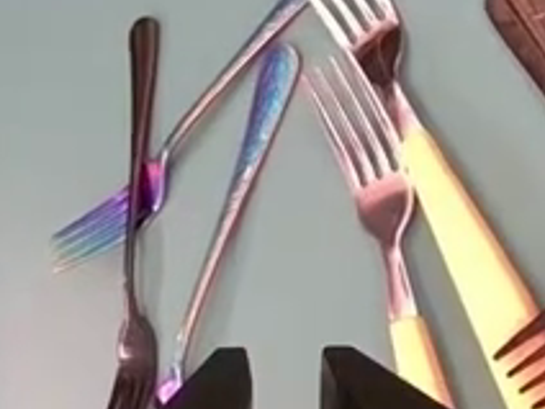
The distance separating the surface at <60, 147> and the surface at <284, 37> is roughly 15.3 cm.
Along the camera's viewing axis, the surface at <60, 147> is 42.1 cm out.
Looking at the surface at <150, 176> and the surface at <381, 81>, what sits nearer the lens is the surface at <381, 81>.
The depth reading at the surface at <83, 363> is 37.7 cm.
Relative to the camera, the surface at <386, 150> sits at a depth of 27.9 cm.
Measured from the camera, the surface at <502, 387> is 23.3 cm away.
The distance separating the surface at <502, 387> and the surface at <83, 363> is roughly 21.0 cm.
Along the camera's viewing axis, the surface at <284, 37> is 32.3 cm out.
